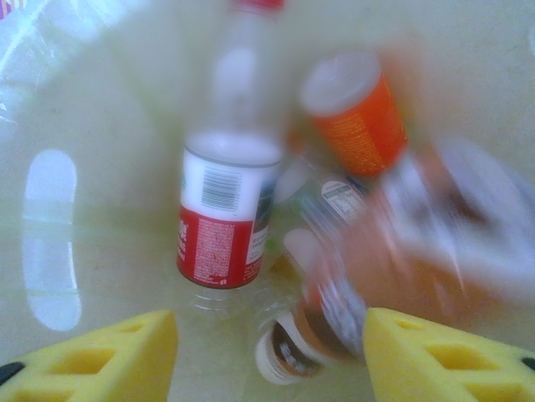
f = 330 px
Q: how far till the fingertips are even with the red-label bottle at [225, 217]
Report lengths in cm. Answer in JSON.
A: {"value_cm": 10.5}
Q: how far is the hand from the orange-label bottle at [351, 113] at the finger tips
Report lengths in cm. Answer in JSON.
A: {"value_cm": 16.1}
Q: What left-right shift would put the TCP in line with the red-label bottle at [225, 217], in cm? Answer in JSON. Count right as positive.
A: {"right_cm": -2.5}
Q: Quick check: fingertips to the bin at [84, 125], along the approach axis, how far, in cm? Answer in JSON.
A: {"value_cm": 10.0}
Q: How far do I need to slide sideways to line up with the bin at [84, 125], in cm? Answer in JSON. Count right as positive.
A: {"right_cm": -9.5}
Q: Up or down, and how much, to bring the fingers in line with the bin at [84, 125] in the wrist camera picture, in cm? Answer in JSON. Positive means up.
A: {"up_cm": 3.3}
